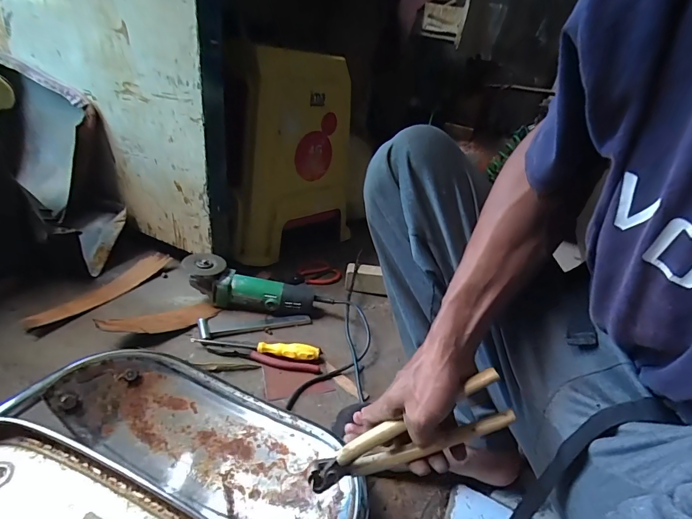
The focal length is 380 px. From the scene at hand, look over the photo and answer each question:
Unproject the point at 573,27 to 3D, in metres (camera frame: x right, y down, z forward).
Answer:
(0.115, -0.118, 0.193)

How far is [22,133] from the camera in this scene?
2.934 ft

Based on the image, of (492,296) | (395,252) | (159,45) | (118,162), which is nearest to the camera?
(492,296)

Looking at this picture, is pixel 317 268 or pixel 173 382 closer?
pixel 173 382

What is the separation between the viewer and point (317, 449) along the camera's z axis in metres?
0.498

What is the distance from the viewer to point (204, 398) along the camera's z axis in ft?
1.810

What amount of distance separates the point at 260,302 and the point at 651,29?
0.689 metres

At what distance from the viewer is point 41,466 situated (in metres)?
0.372

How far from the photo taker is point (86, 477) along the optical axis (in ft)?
1.211

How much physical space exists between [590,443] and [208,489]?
417 millimetres

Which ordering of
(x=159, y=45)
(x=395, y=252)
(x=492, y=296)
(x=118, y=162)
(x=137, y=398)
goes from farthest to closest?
(x=118, y=162)
(x=159, y=45)
(x=137, y=398)
(x=395, y=252)
(x=492, y=296)

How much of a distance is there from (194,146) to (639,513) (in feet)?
2.404

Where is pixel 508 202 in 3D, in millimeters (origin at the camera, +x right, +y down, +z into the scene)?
(155, -54, 362)

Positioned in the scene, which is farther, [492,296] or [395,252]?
[395,252]

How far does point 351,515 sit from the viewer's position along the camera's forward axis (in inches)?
15.96

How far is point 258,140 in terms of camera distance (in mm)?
818

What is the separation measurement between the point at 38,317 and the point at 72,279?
13.2 centimetres

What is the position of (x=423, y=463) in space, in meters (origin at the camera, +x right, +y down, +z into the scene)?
(0.081, 0.211, 0.394)

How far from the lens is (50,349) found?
61.6cm

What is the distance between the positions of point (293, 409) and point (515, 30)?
62.86 inches

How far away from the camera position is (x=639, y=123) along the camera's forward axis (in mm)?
193

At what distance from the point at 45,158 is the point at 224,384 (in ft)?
2.335

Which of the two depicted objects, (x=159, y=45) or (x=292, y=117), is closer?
(x=159, y=45)
